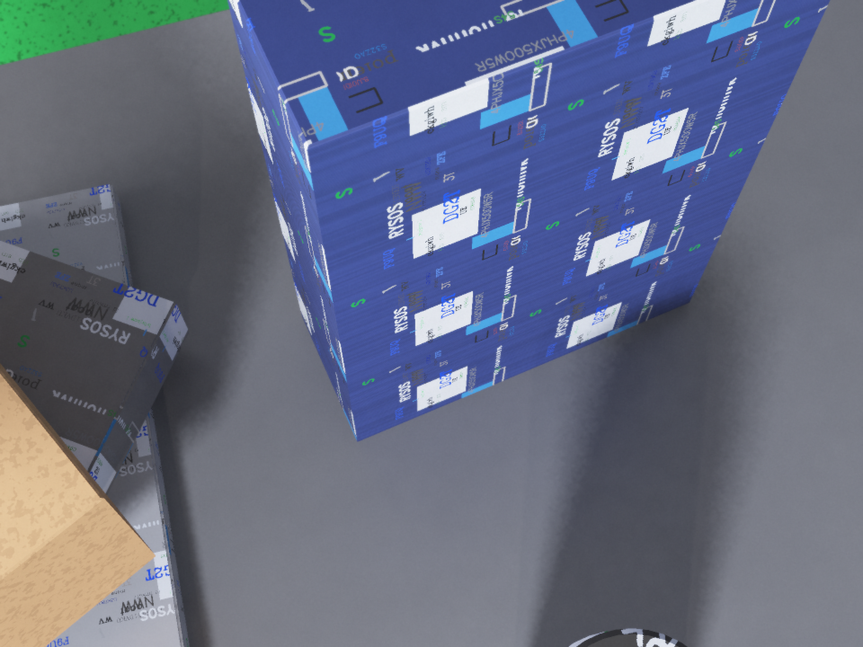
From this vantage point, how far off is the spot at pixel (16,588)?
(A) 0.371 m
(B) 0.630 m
(A) 0.371 m
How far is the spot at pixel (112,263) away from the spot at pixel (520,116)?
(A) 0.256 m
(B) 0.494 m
(A) 0.256 m
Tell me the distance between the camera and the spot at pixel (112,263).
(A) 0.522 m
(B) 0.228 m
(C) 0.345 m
(A) 0.522 m
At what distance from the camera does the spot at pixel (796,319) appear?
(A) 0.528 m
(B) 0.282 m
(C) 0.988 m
(A) 0.528 m
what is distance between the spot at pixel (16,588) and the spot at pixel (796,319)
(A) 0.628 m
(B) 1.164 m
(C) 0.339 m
(C) 0.339 m
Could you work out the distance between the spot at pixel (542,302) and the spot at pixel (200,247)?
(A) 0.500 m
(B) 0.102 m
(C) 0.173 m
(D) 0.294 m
(C) 0.173 m
